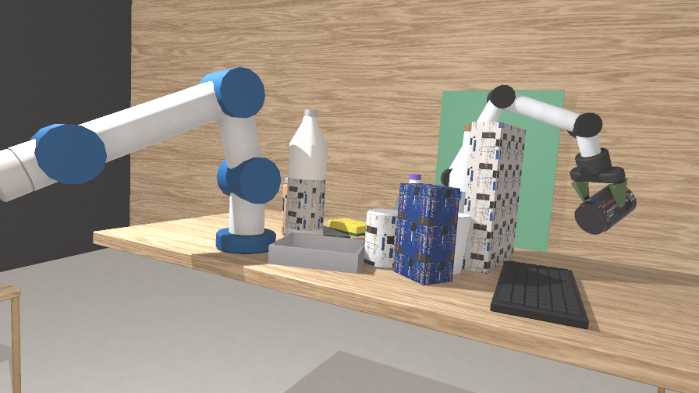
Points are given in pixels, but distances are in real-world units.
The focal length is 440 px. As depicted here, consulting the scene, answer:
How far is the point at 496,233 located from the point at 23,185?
0.832 metres

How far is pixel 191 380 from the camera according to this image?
203.7 centimetres

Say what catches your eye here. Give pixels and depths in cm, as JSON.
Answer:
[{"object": "bottle", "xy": [306, 178], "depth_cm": 96.8}, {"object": "sponge", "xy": [348, 226], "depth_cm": 117.1}, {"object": "jar", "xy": [603, 210], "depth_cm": 102.1}, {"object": "keyboard", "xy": [539, 294], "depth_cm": 69.4}]

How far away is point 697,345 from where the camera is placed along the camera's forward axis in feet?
1.872

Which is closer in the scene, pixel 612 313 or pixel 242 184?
pixel 612 313

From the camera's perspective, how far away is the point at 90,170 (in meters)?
0.719

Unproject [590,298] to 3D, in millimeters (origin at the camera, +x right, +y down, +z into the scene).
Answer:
(413, 174, 746)

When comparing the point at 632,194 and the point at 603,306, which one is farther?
the point at 632,194

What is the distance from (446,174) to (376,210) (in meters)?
0.286

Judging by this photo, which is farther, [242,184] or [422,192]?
[242,184]

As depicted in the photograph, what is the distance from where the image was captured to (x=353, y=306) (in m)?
0.704

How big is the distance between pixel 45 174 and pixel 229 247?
1.121ft

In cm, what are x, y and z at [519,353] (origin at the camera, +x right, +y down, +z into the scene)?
(98.5, 91.3, 253.1)

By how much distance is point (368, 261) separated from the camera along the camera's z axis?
85.6 centimetres

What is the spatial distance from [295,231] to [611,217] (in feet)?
2.415

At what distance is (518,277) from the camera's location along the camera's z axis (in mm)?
788

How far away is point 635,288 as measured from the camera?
82.6cm

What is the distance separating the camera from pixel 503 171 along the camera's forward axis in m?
0.874
